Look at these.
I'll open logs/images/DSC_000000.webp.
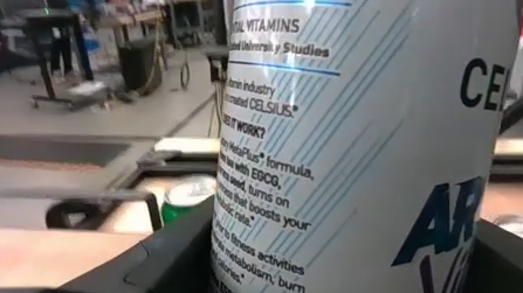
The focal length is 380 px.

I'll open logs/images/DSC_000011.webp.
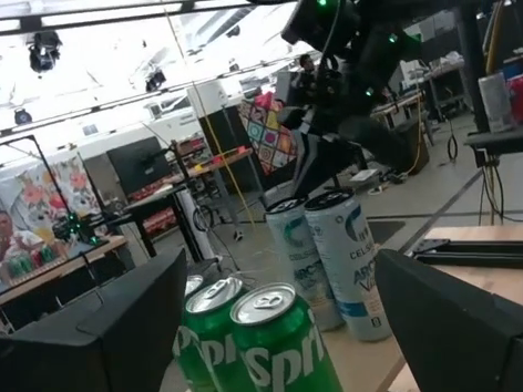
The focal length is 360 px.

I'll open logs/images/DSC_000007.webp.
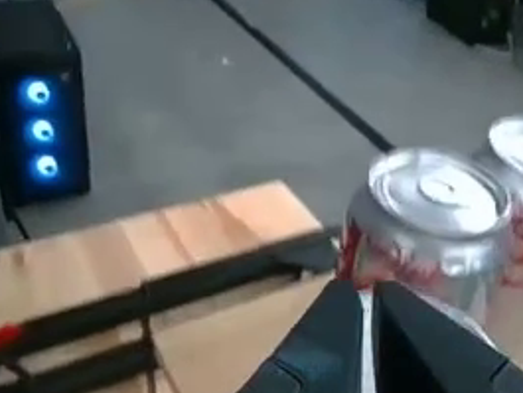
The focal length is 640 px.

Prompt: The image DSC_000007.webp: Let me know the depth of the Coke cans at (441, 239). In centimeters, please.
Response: 21.9

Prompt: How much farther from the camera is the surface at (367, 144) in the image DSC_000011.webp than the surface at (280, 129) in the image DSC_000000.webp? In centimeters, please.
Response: 26.7

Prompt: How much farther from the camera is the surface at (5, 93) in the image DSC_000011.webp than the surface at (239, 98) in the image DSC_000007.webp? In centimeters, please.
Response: 128.7

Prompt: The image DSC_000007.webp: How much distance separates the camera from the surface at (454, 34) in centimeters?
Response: 326.8

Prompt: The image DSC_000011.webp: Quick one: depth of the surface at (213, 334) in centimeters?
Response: 30.0

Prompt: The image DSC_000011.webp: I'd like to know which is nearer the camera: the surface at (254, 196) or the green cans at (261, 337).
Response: green cans at (261, 337)

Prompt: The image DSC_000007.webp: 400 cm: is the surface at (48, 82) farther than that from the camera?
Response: no

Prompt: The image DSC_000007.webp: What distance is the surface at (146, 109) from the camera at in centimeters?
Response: 249.2

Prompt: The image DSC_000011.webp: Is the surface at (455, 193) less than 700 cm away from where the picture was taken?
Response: yes

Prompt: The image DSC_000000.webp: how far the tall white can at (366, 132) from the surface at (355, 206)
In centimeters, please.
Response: 1.2

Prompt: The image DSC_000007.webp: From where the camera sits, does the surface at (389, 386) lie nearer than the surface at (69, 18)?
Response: yes

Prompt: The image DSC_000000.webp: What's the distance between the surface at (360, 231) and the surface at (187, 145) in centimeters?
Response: 72.4

